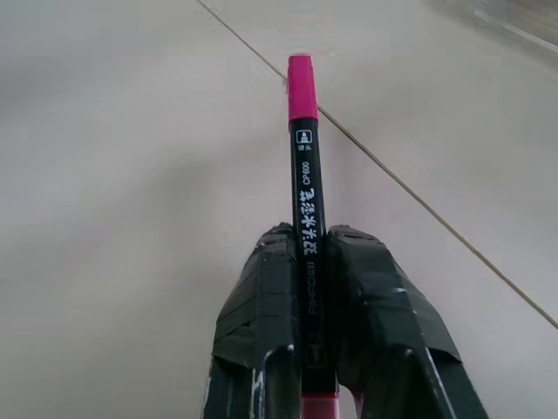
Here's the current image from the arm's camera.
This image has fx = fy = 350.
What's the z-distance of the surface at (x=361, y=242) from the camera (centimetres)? approximately 7.6 cm
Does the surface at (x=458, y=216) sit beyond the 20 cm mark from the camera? no
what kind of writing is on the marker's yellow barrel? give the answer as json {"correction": "the barrel is black, not yellow", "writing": "white lettering, including chinese characters"}
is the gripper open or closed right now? it's closed around the marker.
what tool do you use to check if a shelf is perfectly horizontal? a spirit level
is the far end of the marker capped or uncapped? capped
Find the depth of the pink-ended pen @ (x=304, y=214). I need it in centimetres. approximately 9.2 cm
